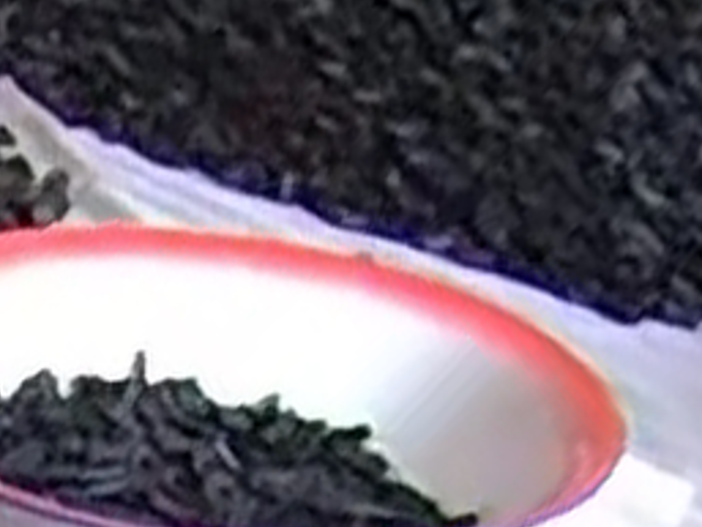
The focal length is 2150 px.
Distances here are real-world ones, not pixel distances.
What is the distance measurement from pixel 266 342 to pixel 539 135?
1.252ft

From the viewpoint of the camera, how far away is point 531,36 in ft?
4.167

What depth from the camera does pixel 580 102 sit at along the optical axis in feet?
3.941

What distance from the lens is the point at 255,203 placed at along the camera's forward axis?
115.6cm

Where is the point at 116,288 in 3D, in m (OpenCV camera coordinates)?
(-0.090, 0.009, 0.824)

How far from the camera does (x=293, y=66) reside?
1.277m

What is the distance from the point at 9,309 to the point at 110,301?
0.139 feet

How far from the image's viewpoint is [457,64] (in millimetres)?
1252

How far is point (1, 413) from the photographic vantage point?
0.791 m

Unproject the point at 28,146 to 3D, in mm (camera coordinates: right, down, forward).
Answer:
(-176, -65, 1172)

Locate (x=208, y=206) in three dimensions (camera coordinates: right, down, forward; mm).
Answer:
(-75, -31, 1144)

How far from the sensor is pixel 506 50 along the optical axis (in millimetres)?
1260

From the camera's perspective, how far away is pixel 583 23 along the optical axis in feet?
4.238

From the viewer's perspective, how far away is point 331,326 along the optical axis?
833 millimetres
